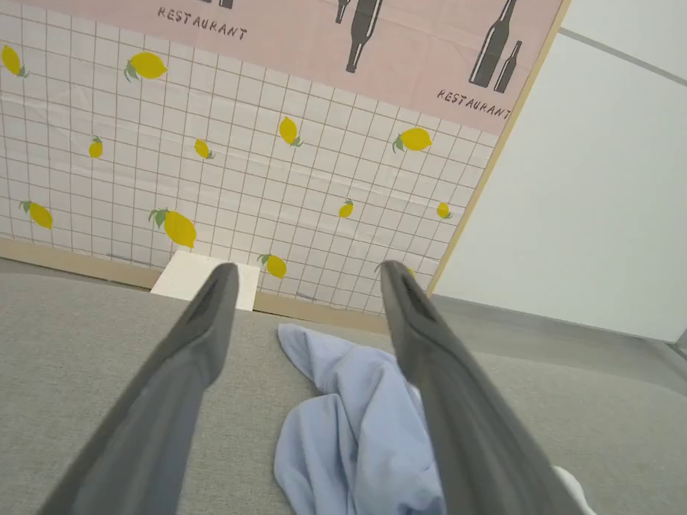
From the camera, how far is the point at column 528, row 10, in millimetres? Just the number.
758
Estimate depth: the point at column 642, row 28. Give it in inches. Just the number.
39.6
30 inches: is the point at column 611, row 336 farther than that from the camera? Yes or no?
yes
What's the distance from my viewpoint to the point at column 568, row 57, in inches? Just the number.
39.7
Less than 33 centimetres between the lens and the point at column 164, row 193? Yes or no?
no
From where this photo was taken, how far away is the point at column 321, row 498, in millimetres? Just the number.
265
